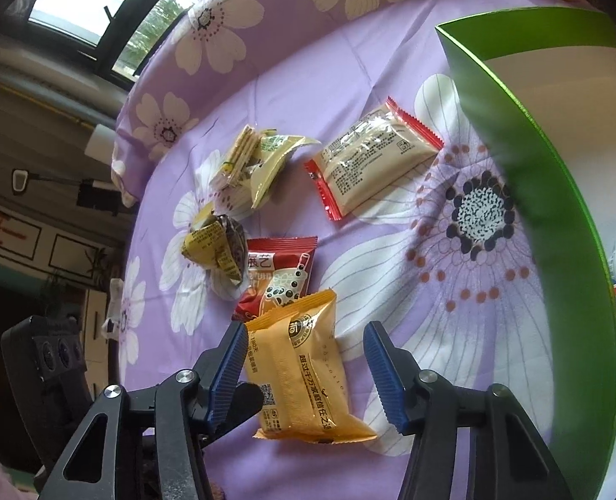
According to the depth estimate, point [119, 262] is one hundred ninety-four centimetres from the camera.
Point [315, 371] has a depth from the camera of twelve centimetres.
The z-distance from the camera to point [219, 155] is thirty-four centimetres.
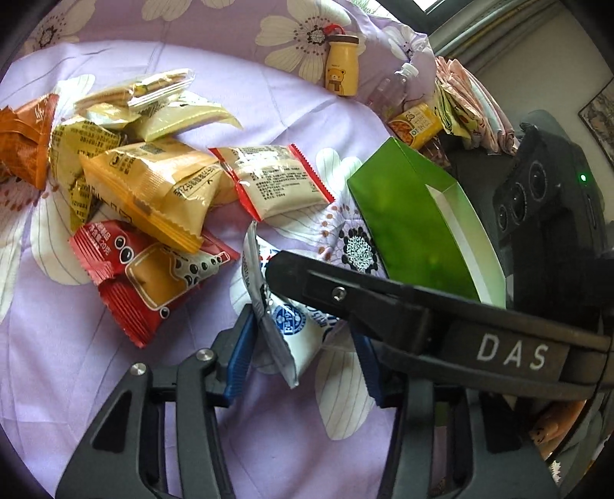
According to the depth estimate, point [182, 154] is eleven centimetres from the camera.
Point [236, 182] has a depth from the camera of fifteen centimetres.
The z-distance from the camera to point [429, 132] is forty-six centimetres.
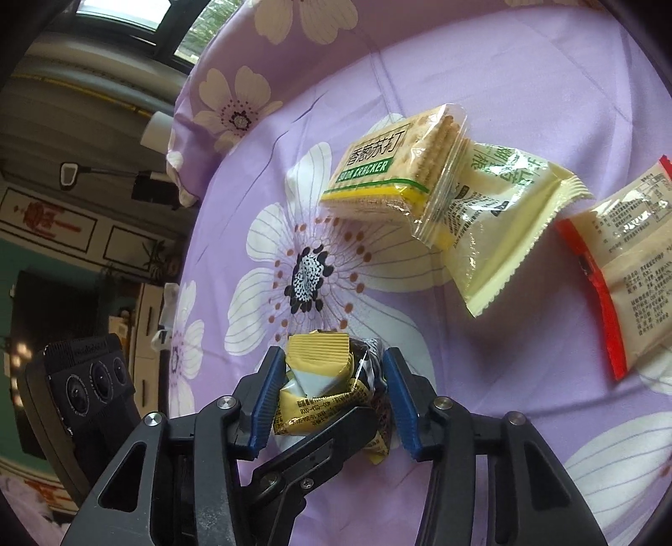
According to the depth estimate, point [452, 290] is twelve centimetres from the camera.
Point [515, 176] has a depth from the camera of eight centimetres.
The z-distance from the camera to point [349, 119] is twenty centimetres.
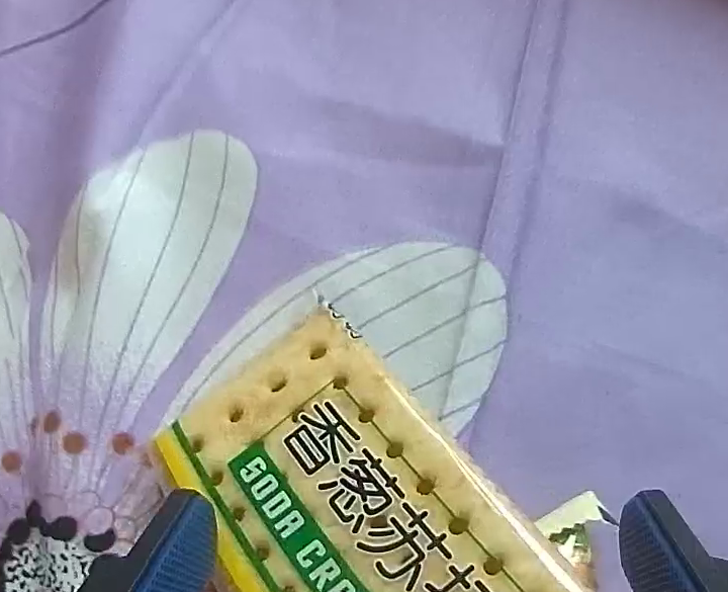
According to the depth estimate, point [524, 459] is fourteen centimetres from the camera.
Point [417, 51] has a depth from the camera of eighteen centimetres.
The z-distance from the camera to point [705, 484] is fourteen centimetres.
